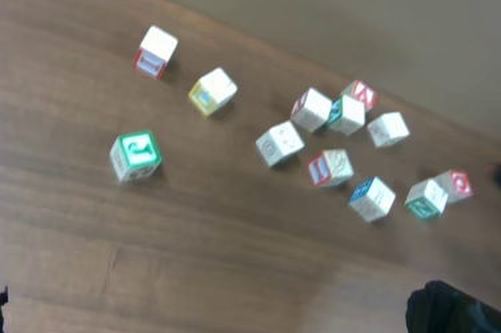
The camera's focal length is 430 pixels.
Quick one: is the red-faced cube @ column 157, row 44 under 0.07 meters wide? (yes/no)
Yes.
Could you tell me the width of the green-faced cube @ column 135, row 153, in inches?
The green-faced cube @ column 135, row 153 has a width of 1.5 inches.
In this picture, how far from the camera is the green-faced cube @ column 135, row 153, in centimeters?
From where the picture was taken, the green-faced cube @ column 135, row 153 is about 34.8 centimeters away.
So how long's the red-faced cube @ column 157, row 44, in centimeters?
From one end to the other, the red-faced cube @ column 157, row 44 is roughly 4.5 centimeters.
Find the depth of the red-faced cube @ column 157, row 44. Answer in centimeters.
In this image, the depth of the red-faced cube @ column 157, row 44 is roughly 40.8 centimeters.
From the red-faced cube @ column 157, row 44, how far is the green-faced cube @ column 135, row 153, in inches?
The red-faced cube @ column 157, row 44 and the green-faced cube @ column 135, row 153 are 4.7 inches apart.
